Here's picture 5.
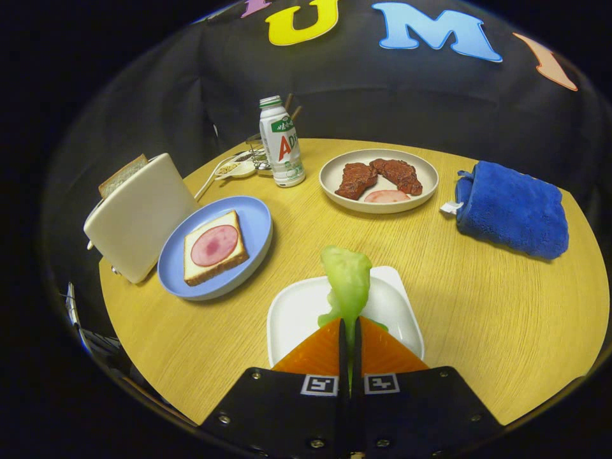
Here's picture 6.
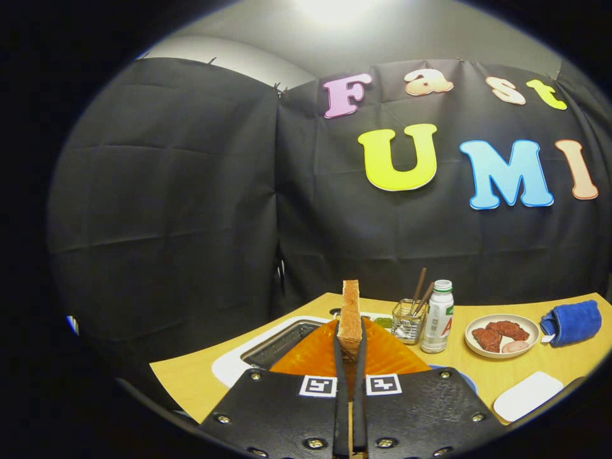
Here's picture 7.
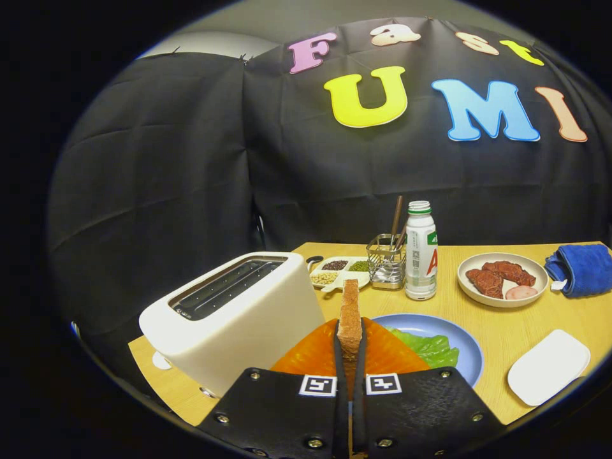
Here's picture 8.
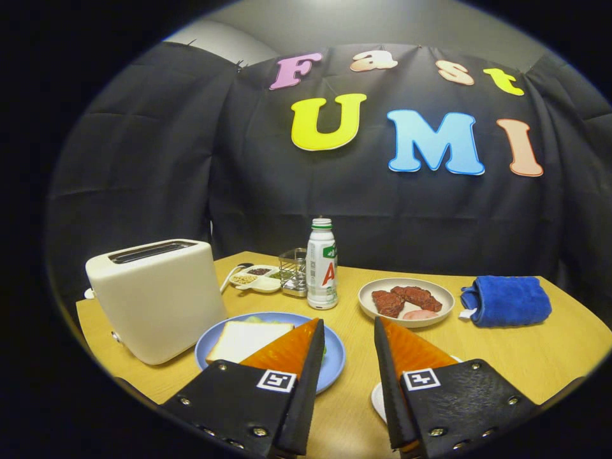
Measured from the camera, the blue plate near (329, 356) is twenty-four centimetres away.
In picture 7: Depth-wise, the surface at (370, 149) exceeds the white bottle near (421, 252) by thirty-two centimetres.
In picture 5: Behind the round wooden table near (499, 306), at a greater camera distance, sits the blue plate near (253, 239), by sixteen centimetres.
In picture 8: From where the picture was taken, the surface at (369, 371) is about twenty-one centimetres away.
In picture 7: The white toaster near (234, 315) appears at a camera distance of sixteen centimetres.
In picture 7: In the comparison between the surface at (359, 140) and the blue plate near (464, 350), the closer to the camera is the blue plate near (464, 350).
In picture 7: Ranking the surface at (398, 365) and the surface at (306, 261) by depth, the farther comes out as the surface at (306, 261).
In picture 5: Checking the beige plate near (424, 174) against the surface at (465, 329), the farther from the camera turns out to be the beige plate near (424, 174).
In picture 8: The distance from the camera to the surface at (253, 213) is eighty-seven centimetres.
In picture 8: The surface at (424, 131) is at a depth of fifty-seven centimetres.
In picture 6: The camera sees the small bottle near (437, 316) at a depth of thirty-one centimetres.
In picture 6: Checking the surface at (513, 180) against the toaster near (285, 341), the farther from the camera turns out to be the surface at (513, 180).
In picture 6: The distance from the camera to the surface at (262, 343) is twenty-six centimetres.
